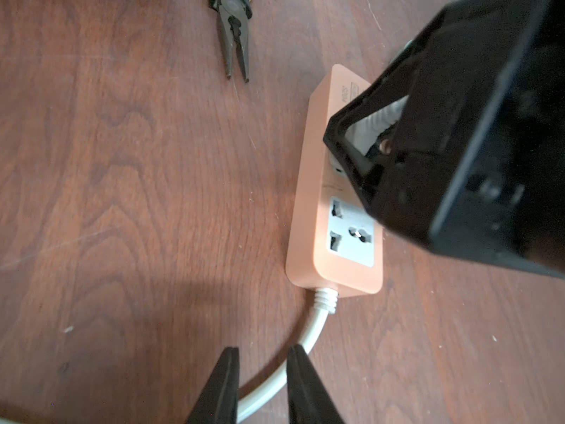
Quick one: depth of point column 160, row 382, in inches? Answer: 3.9 in.
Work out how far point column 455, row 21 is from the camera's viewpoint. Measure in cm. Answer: 7.4 cm.
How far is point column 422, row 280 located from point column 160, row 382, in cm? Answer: 19.7 cm.
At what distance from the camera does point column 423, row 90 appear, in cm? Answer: 7.8 cm.
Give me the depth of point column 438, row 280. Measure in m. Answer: 0.210 m.
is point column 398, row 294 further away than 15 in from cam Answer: No.
